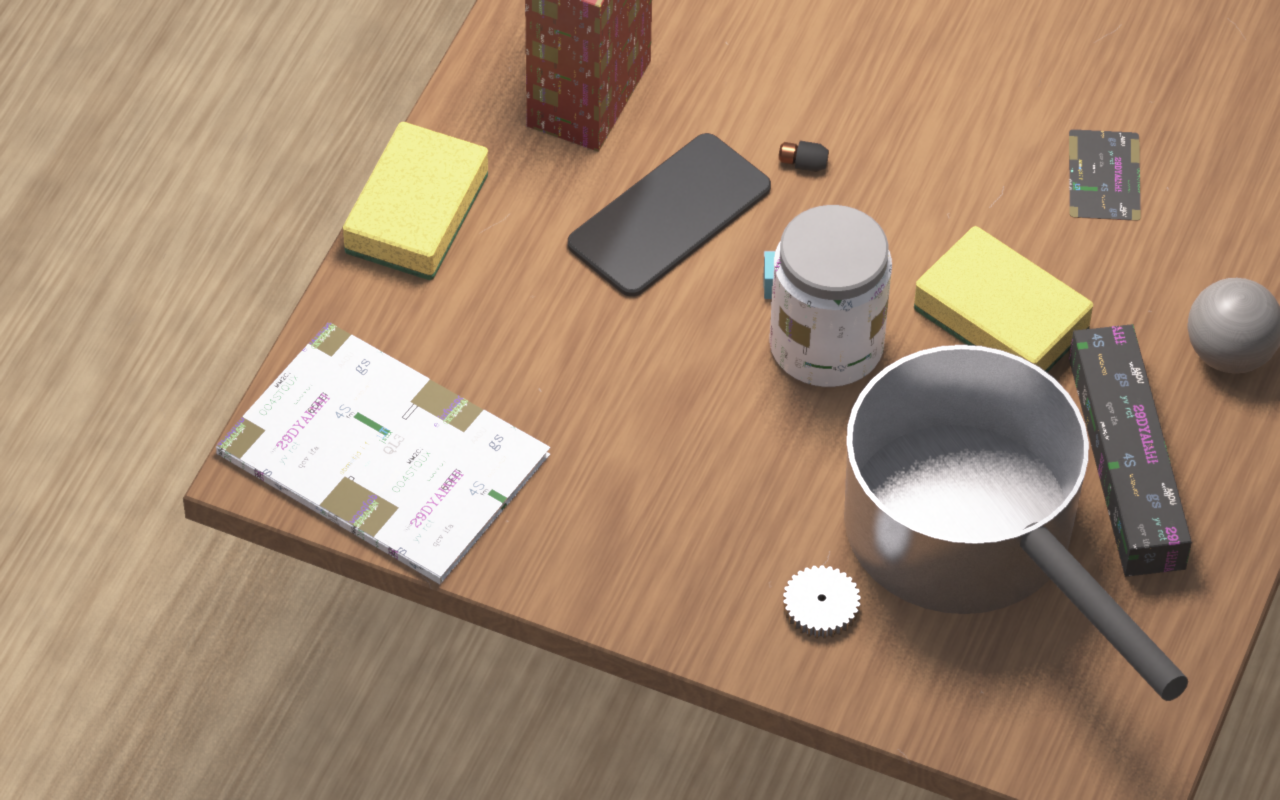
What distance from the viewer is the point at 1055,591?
9.982 ft

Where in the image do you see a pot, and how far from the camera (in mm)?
(978, 493), 3086 mm

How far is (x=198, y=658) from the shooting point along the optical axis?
12.580ft

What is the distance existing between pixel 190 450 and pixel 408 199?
2.717 ft

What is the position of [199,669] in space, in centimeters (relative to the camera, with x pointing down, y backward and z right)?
(24.2, -382.8, -39.6)

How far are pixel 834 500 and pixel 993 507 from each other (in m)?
0.115

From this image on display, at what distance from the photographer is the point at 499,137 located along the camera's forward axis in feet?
10.757

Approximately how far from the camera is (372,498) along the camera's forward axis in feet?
10.072

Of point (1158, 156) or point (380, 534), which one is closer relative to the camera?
point (380, 534)

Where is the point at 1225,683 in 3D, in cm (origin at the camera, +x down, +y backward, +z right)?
(20.0, -299.9, 41.2)

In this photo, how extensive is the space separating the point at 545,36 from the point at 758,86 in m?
0.207

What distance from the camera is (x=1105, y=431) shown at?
307.9cm

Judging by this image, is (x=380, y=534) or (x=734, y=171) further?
(x=734, y=171)

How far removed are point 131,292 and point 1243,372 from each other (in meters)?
1.324

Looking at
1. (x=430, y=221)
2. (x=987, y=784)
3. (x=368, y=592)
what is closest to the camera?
(x=987, y=784)

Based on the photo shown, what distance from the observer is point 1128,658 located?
288.2 centimetres

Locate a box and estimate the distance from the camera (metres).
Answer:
(1129, 451), 3.069 metres

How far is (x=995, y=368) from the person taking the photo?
3.061 meters

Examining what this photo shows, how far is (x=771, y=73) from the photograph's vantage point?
3.320 metres
